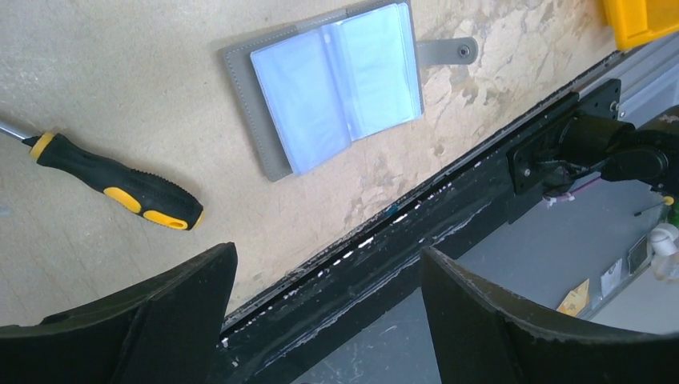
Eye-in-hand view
would 38 mm of forward travel leave the gripper short of the screwdriver near (149, 195) -> Yes
How far is the screwdriver near (149, 195) laterally from where the fingertips are? Reply in plain English. -> That's 119 mm left.
